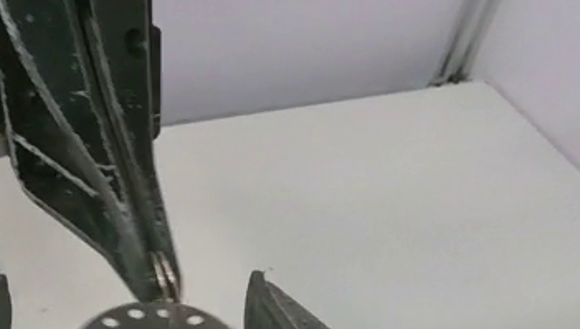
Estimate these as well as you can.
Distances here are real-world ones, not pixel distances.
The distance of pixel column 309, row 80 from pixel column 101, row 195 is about 79.7 cm.
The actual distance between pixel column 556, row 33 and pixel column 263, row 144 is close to 37.5 cm.
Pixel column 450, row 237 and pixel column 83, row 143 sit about 64.6 cm from each other.
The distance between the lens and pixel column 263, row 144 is 86.6 cm.
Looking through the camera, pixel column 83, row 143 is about 21.1 cm away.
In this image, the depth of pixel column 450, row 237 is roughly 80.9 cm.
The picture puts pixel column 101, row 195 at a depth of 22.1 cm.
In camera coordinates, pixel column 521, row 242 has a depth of 82.5 cm.
